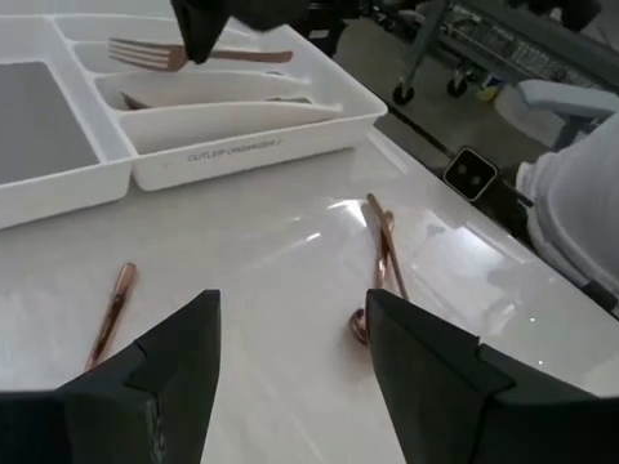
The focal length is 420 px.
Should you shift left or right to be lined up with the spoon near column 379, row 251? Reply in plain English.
The side of the gripper that the spoon near column 379, row 251 is on is the right.
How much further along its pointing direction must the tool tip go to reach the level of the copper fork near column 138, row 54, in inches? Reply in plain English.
To be level with the copper fork near column 138, row 54, the gripper must still advance 13.2in.
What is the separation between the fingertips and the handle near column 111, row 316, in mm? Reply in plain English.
From the end effector fingertips to the handle near column 111, row 316 it is 186mm.
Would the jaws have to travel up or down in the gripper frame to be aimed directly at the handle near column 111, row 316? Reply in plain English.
In the tool frame, the vertical direction toward the handle near column 111, row 316 is down.
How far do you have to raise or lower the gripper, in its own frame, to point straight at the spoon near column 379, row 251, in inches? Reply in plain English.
For the arm to point straight at the spoon near column 379, row 251, its up/down shift in the tool frame is 3.1in down.
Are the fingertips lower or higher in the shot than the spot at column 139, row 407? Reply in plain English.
In the shot, the fingertips appear higher than the spot at column 139, row 407.
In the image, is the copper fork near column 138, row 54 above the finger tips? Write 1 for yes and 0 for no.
1.
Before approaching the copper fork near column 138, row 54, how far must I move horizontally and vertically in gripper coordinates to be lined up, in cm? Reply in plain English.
The alignment correction needed for the copper fork near column 138, row 54 in the tool frame is 13.1cm to the left and 8.3cm up.
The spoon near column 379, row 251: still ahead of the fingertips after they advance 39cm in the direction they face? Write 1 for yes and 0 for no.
0
